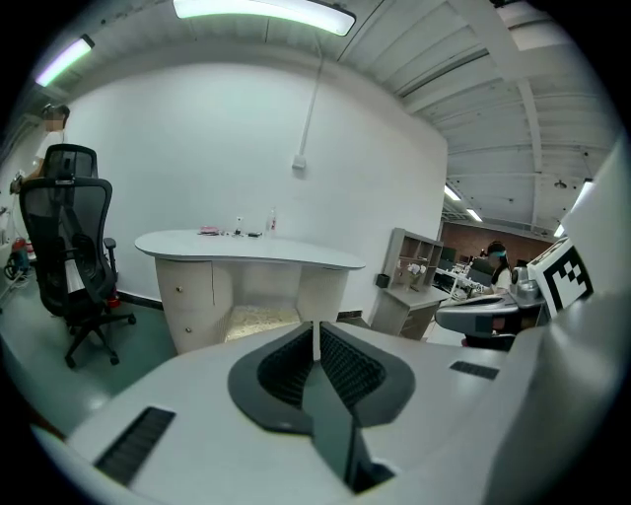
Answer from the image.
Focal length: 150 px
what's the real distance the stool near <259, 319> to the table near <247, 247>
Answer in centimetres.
35.1 cm.

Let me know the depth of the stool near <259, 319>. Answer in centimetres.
64.6 cm.

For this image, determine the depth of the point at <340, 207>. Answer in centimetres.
115.9 cm.

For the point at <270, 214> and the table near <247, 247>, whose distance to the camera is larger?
The point at <270, 214>.

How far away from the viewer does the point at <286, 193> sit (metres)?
1.002 m.

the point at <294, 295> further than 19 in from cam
Yes.

